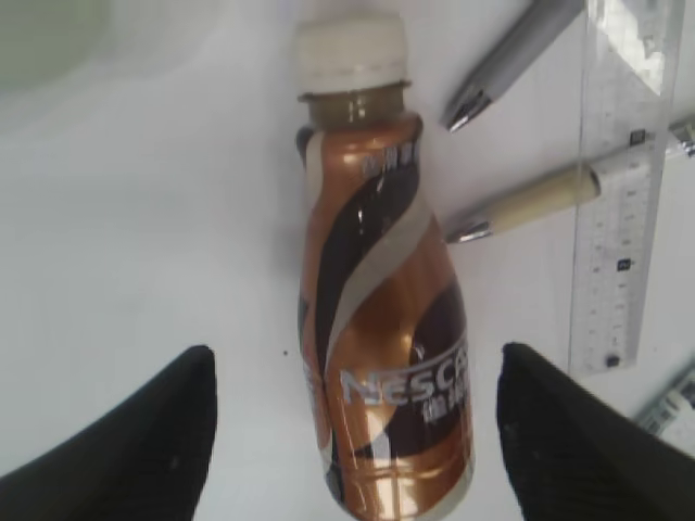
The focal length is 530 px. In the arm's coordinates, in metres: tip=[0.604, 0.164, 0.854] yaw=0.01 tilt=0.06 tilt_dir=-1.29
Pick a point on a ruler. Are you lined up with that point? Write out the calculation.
Ruler: at (633, 35)
Where the gripper would land: (355, 298)
Gap right in the picture ≈ 0.090 m
Gap up in the picture ≈ 0.068 m
Picture right, in the arm's axes = (cos(yaw), sin(yaw)) = (cos(0.01), sin(0.01)) = (1.000, 0.010)
Picture up, in the arm's axes = (-sin(yaw), cos(yaw)) = (-0.010, 1.000)
Move = gap right × picture right + gap up × picture up = 0.090 × (1.000, 0.010) + 0.068 × (-0.010, 1.000) = (0.089, 0.069) m
Target = tip + move = (0.604, 0.164) + (0.089, 0.069) = (0.693, 0.233) m
Distance to move = √(0.089² + 0.069²) = 0.113 m
Lined up (within 0.02 m)? 0.113 ≥ 0.02, so no
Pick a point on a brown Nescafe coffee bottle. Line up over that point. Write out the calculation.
Brown Nescafe coffee bottle: at (384, 347)
Where the gripper would land: (355, 298)
Gap right in the picture ≈ 0.009 m
Gap up in the picture ≈ -0.014 m
Picture right, in the arm's axes = (cos(yaw), sin(yaw)) = (cos(0.01), sin(0.01)) = (1.000, 0.010)
Picture up, in the arm's axes = (-sin(yaw), cos(yaw)) = (-0.010, 1.000)
Move = gap right × picture right + gap up × picture up = 0.009 × (1.000, 0.010) + (-0.014) × (-0.010, 1.000) = (0.009, -0.014) m
Target = tip + move = (0.604, 0.164) + (0.009, -0.014) = (0.613, 0.150) m
Distance to move = √(0.009² + (-0.014)²) = 0.017 m
Lined up to begin with (within 0.02 m)? 0.017 < 0.02, so yes
